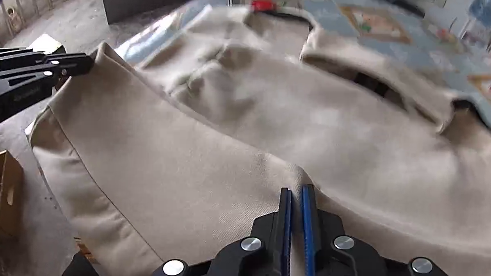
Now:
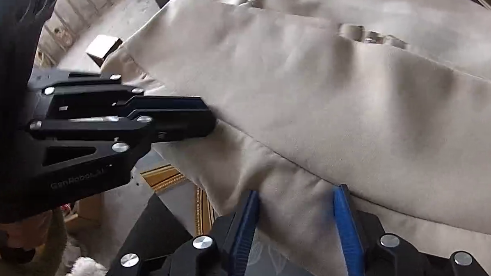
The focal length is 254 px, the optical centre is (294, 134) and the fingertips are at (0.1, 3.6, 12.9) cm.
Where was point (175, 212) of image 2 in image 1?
out of view
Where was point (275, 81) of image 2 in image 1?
[187, 191]
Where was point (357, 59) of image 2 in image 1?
[269, 175]
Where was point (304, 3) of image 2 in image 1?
[237, 101]
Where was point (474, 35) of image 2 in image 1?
[396, 151]
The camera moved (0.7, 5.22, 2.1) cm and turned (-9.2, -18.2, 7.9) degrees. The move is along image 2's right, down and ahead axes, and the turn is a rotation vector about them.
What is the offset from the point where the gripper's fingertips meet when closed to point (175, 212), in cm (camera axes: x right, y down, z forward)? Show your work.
Match in image 1: out of view, so can't triangulate
Estimated depth ≈ 16.3 cm
Right of the camera ≈ -8.6 cm
Down from the camera ≈ 5.7 cm
From the fingertips = (right, down, depth) − fingertips = (-8.6, 5.7, 16.3) − (0.1, 3.6, 12.9) = (-8.7, 2.1, 3.4) cm
Would the fingertips close on that exact spot? no
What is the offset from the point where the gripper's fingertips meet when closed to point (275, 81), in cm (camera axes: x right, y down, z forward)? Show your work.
Match in image 1: (187, 191)
Lens distortion: too large to triangulate
Estimated depth ≈ 16.0 cm
Right of the camera = (x − centre x) × depth / focal length = (275 − 294) × 16.0 / 254 = -1.2 cm
Down from the camera = (y − centre y) × depth / focal length = (81 − 134) × 16.0 / 254 = -3.3 cm
From the fingertips = (right, down, depth) − fingertips = (-1.2, -3.3, 16.0) − (0.1, 3.6, 12.9) = (-1.3, -6.9, 3.1) cm
Would the fingertips close on that exact spot? no
